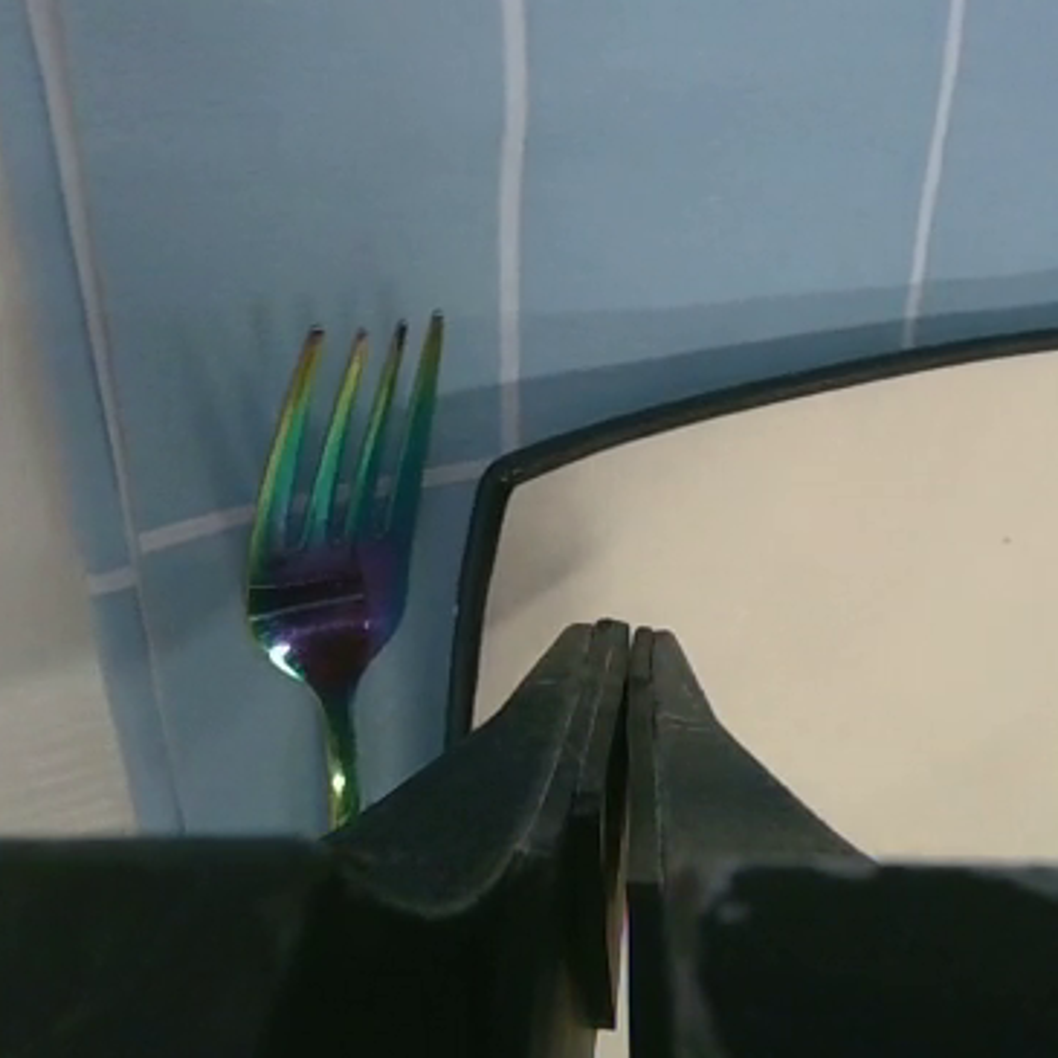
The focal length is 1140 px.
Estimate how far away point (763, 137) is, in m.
0.175
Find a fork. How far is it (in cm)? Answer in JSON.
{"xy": [326, 572], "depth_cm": 16.0}
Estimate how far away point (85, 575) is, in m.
0.143
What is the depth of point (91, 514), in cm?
14.1
